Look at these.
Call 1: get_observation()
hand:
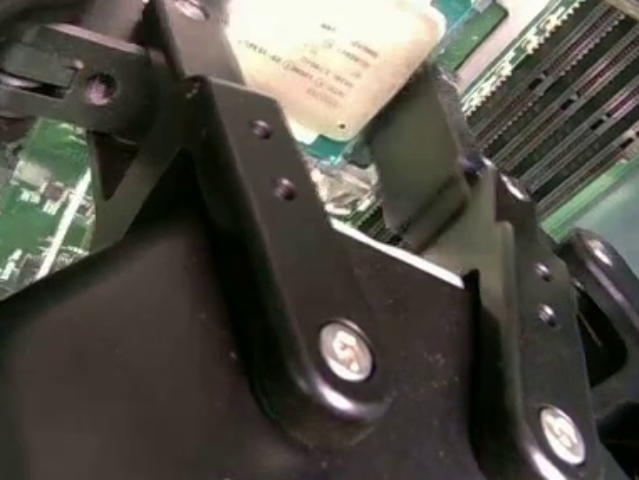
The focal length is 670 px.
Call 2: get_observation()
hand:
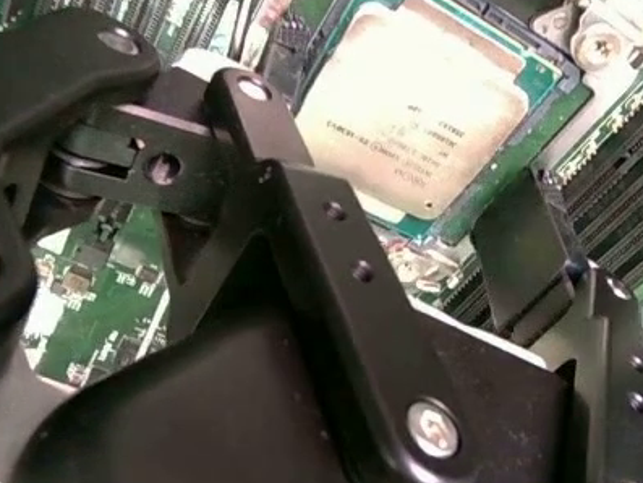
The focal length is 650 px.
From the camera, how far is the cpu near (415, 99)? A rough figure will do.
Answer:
Roughly 13 cm.
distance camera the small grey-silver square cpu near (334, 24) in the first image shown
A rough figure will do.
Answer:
The camera is 13 cm from the small grey-silver square cpu near (334, 24) in the first image shown.
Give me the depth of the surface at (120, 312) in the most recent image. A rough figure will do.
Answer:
19 cm or so.
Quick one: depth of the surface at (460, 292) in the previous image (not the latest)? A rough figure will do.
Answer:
Its depth is about 10 cm.
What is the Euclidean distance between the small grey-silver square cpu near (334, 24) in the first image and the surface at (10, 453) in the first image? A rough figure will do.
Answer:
Roughly 10 cm in a straight line.
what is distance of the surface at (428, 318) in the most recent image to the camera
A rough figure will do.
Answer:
Close to 9 cm.
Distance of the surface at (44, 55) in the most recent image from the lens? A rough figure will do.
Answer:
9 cm.
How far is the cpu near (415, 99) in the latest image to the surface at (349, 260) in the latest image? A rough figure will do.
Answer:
approx 6 cm
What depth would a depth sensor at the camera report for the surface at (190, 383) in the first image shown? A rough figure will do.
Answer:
It's roughly 7 cm from the lens.
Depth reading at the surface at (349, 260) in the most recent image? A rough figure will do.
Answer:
It's about 8 cm away.
